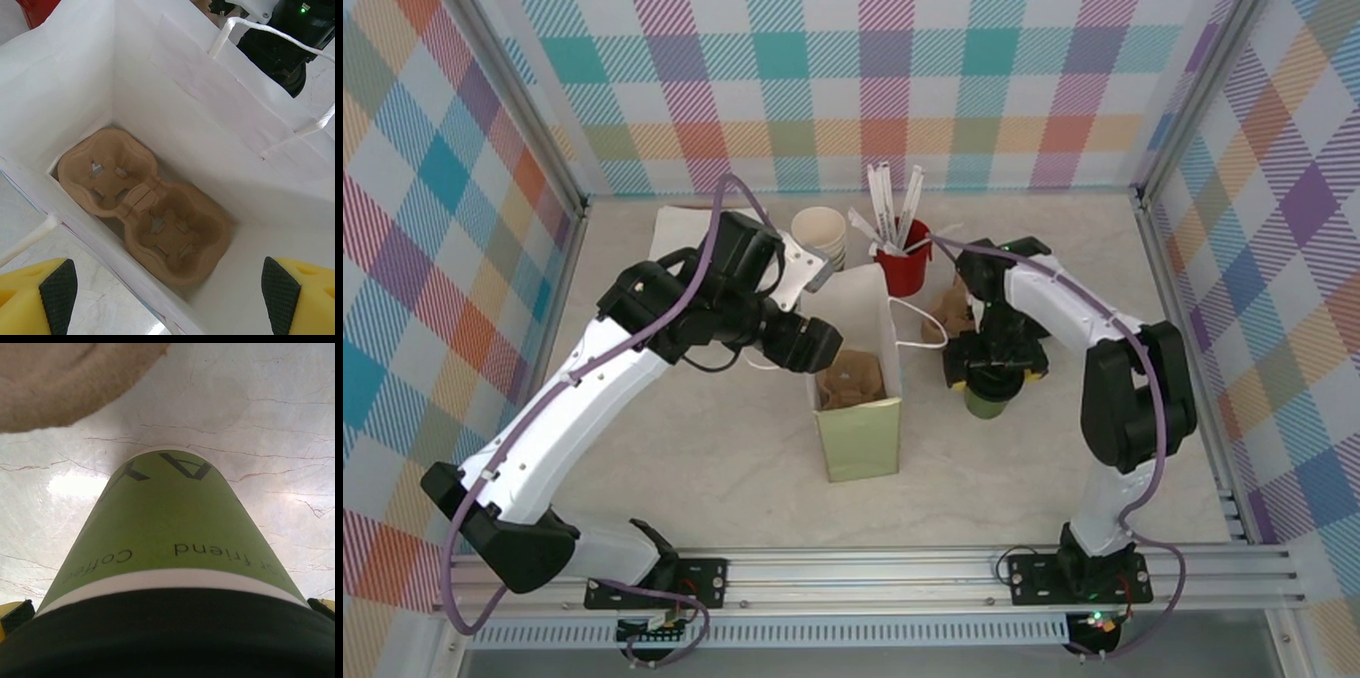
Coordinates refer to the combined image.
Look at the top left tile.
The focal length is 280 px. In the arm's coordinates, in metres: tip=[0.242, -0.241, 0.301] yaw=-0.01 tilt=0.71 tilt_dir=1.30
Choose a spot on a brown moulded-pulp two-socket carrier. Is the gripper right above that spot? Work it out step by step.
Brown moulded-pulp two-socket carrier: pixel (146, 206)
Spot straight below the gripper: (125, 244)
Gap right in the image ~ 0.024 m
Gap up in the image ~ 0.042 m
Image right, in the arm's axes = (cos(yaw), sin(yaw)) = (cos(-0.01), sin(-0.01)) = (1.000, -0.010)
Image up, in the arm's axes = (-sin(yaw), cos(yaw)) = (0.010, 1.000)
Move = gap right * image right + gap up * image up = 0.024 * (1.000, -0.010) + 0.042 * (0.010, 1.000) = (0.024, 0.042) m
New position = tip + move = (0.242, -0.241) + (0.024, 0.042) = (0.266, -0.199) m
Length of the move = sqrt(0.024**2 + 0.042**2) = 0.048 m
Lined up (within 0.02 m)? 0.048 >= 0.02, so no
